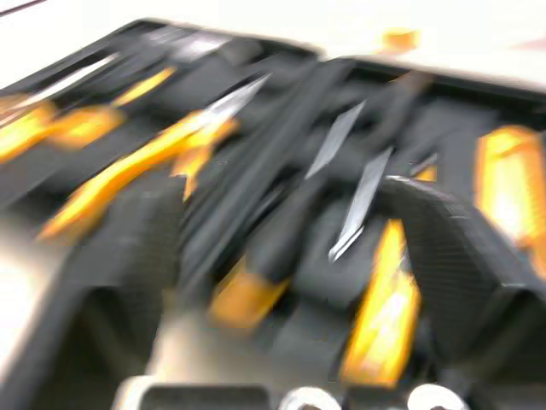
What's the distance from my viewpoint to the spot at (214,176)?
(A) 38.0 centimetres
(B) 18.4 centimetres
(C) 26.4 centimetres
(B) 18.4 centimetres
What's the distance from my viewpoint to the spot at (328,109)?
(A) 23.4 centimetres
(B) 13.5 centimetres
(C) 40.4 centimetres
(A) 23.4 centimetres
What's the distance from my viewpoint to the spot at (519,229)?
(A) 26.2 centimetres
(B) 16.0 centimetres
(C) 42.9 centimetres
(B) 16.0 centimetres
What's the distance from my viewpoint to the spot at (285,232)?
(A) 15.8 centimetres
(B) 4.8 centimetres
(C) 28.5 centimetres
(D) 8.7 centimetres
(A) 15.8 centimetres
